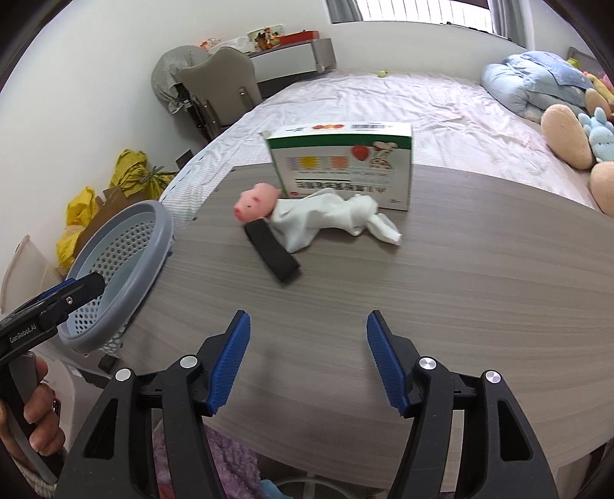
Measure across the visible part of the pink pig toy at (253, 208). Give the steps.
Real span: about 4.6 cm
Opposite edges: (246, 223), (267, 183)
Span in the image = sqrt((267 - 246)^2 + (223 - 183)^2) = 45 px
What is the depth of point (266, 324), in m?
0.172
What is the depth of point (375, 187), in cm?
19.9
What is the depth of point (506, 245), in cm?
16.0
